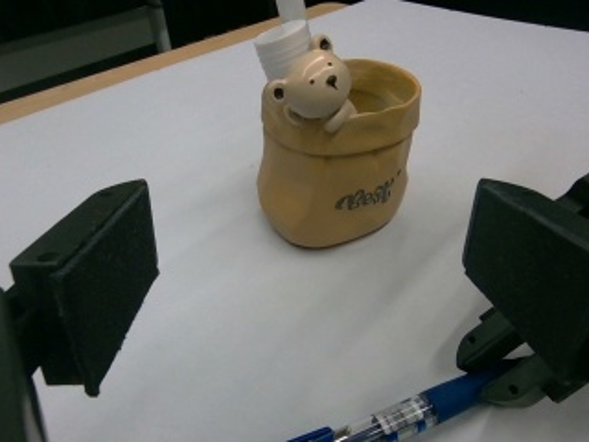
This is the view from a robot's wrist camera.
Say how far the white table @ column 197, row 139 is from the blue pen @ column 407, row 415. -> Straight-line distance, the white table @ column 197, row 139 to the blue pen @ column 407, row 415: 25.0 centimeters.
whats closer to the camera the blue pen @ column 407, row 415 or the tan sack-shaped holder @ column 335, row 174 -> The blue pen @ column 407, row 415 and the tan sack-shaped holder @ column 335, row 174 differ in depth, and the closer of them is the blue pen.
Estimate the camera's range to the white tube @ column 284, row 35. -> The picture puts the white tube @ column 284, row 35 at a depth of 17.6 centimeters.
Which is farther from the spot the photo was taken from, point column 313, row 203 or the white table @ column 197, row 139? -> From the camera's viewpoint, the farther of point column 313, row 203 and the white table @ column 197, row 139 is the white table @ column 197, row 139.
how about point column 326, row 413, is it farther than 30 centimeters from the camera
Answer yes or no. -> No
Tell me the distance from the viewpoint to point column 328, row 188. -> From the lens, point column 328, row 188 is about 19.4 centimeters away.
Point column 308, row 282 is less than 33 centimeters from camera, true? Answer yes or no. -> Yes
what is distance of point column 405, row 383 to the camera -> The range from the camera to point column 405, row 383 is 16.5 centimeters.
